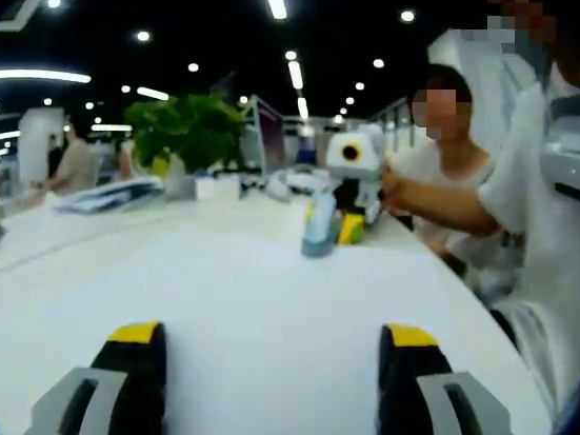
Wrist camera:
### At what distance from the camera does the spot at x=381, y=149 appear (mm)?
300 millimeters or so.

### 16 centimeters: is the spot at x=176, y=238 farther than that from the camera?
Yes.

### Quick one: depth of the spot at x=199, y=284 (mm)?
164 millimeters, roughly.

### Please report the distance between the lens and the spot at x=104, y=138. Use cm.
400.4 centimeters or so.

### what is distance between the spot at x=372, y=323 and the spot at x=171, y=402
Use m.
Just about 0.125 meters.

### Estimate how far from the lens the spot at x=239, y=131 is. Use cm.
The spot at x=239, y=131 sits about 55.3 centimeters away.

